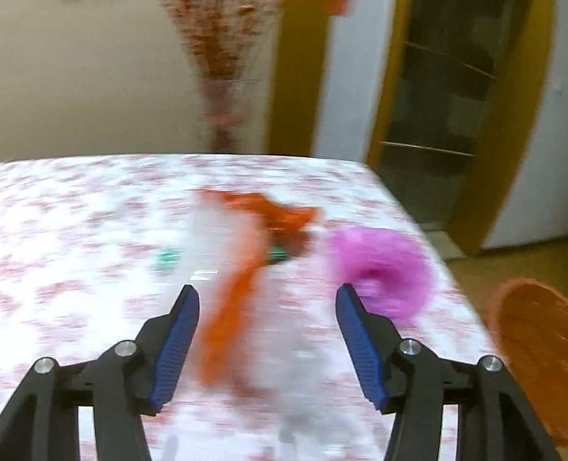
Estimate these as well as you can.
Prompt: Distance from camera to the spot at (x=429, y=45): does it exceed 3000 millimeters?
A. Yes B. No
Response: B

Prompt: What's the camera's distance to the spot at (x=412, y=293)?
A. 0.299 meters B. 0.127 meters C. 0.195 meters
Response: A

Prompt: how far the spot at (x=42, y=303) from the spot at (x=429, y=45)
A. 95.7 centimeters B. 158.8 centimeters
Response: B

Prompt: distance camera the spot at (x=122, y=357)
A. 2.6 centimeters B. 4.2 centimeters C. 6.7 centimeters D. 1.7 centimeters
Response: C

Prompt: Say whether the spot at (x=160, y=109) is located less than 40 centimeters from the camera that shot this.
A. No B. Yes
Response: A

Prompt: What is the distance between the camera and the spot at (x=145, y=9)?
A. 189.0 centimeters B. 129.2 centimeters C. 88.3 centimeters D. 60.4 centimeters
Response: D

